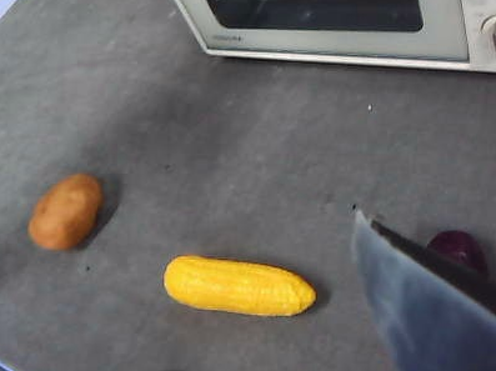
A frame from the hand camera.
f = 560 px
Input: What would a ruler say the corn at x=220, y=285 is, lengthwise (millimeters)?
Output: It's about 132 millimeters long.
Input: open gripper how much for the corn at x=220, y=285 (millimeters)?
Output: I'd put it at 40 millimeters.
